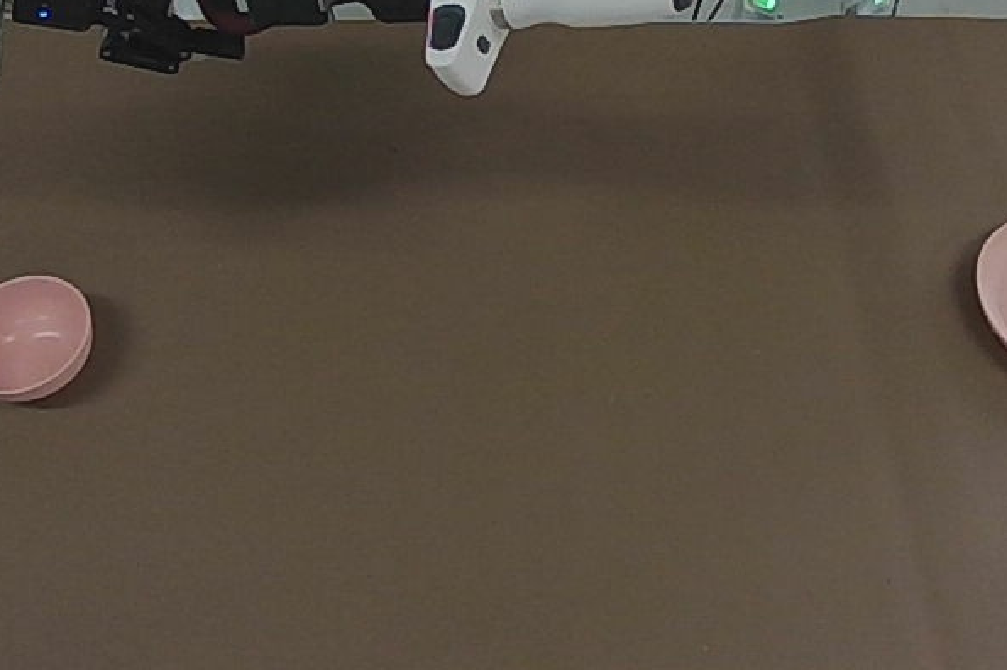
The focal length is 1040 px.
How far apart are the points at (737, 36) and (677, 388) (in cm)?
48.1
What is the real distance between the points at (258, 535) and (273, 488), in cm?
4.2
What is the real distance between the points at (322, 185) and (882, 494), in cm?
62.2
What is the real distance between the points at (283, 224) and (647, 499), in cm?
45.6
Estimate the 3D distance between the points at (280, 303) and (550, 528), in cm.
34.1
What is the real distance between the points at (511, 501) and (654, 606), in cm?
14.5
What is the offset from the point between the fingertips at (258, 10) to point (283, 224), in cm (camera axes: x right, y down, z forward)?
-4.4, 16.3, 29.6
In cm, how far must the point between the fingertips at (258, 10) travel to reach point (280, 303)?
34.3
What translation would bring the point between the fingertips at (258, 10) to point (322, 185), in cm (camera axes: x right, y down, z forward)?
-0.9, 12.2, 32.8
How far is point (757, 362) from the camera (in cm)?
98.1
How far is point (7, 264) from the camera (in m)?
1.03
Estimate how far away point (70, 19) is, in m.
0.70
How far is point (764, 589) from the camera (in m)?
0.86
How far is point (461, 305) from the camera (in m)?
1.01
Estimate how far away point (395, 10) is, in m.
0.72
